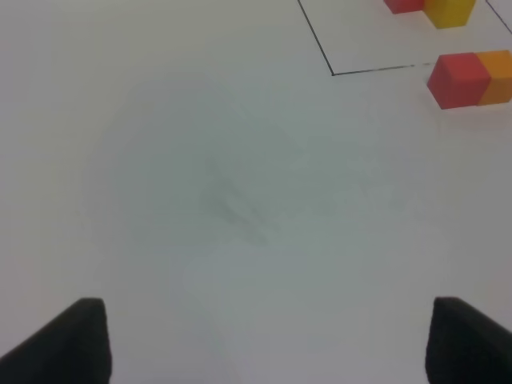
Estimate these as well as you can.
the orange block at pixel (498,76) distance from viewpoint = 0.421 meters
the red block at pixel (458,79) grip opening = 0.056 meters
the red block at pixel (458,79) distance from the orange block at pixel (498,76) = 0.033 meters
